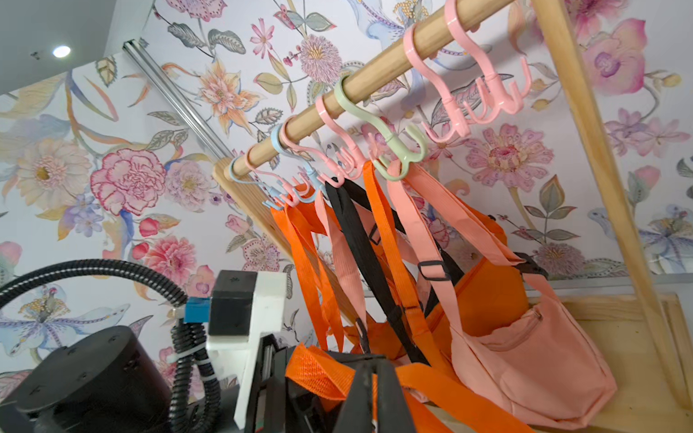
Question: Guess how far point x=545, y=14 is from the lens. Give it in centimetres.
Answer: Approx. 21.0 centimetres.

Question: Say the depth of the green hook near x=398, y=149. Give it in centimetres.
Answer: Approx. 36.0 centimetres.

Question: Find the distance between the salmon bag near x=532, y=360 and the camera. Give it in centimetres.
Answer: Approx. 48.1 centimetres.

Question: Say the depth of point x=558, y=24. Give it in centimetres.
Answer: Approx. 21.0 centimetres.

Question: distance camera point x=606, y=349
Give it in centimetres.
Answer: Approx. 47.7 centimetres.

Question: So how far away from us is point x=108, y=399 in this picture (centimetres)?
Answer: Approx. 19.2 centimetres.

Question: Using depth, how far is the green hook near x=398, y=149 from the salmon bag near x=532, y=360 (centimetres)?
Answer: Approx. 39.9 centimetres.

